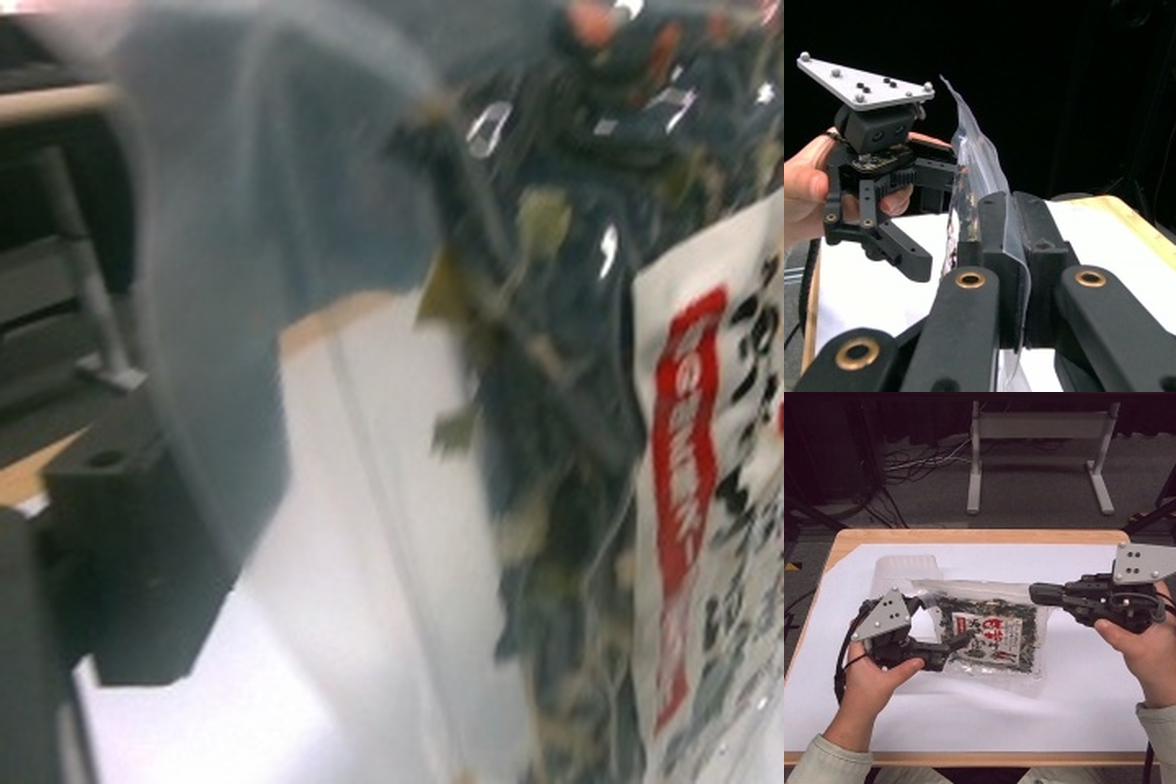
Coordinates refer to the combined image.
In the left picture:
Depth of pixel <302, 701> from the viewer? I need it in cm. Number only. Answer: 30.9
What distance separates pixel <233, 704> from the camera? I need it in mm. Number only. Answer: 311
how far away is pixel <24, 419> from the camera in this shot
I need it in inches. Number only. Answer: 73.3
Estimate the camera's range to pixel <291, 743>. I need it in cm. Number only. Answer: 29.3
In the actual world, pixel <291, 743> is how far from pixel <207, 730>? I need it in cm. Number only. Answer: 3.6
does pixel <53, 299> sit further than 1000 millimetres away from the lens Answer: Yes
